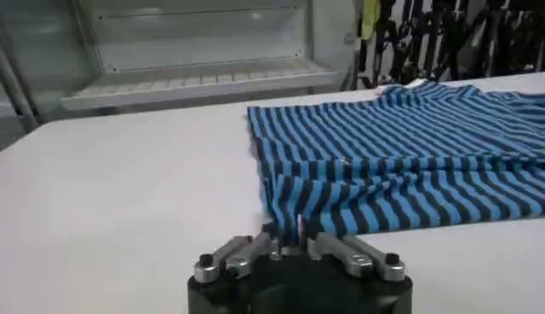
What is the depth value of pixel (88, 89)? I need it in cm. 98.4 cm.
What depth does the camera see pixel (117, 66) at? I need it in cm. Somewhere near 117.1 cm.
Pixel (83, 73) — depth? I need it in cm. That's 105.0 cm.
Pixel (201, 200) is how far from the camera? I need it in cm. 26.9 cm from the camera.
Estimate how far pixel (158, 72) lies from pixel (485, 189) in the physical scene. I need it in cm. Close to 115.7 cm.
